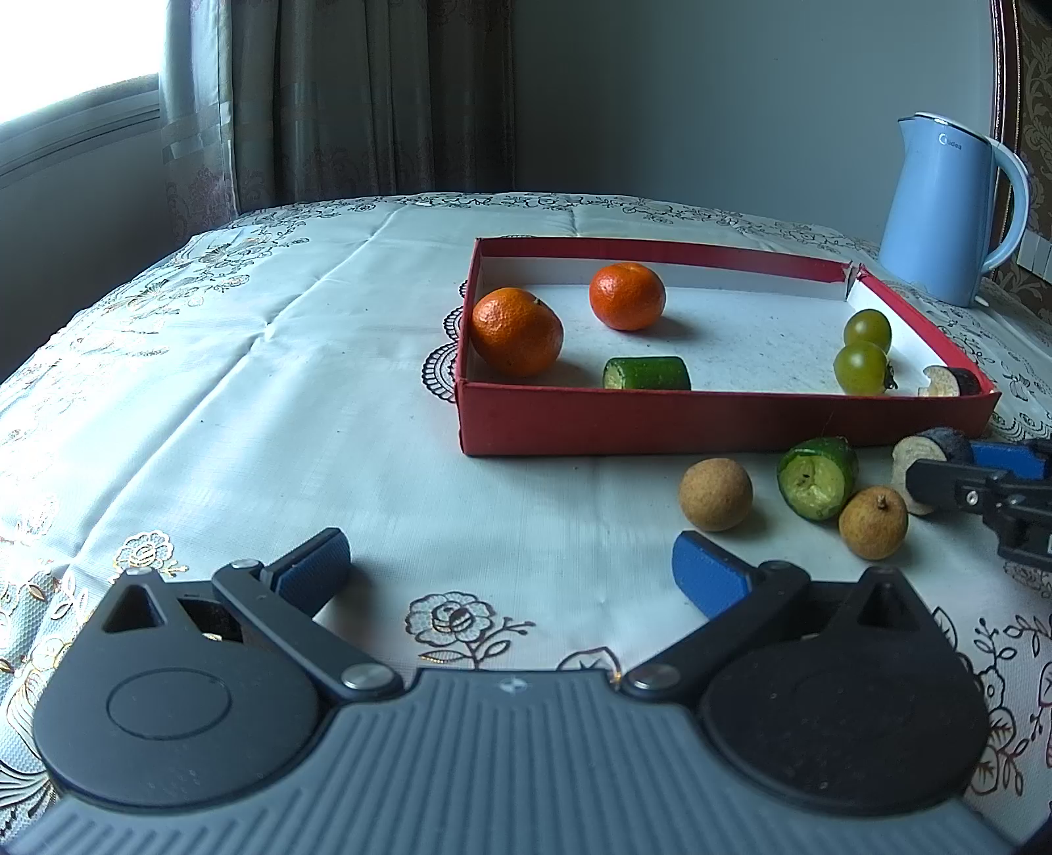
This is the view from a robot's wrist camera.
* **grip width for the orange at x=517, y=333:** 4.4cm
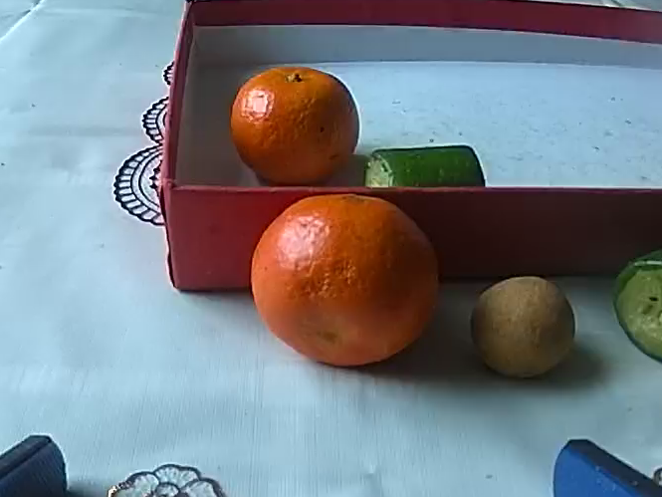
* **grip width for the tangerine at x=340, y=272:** 4.4cm
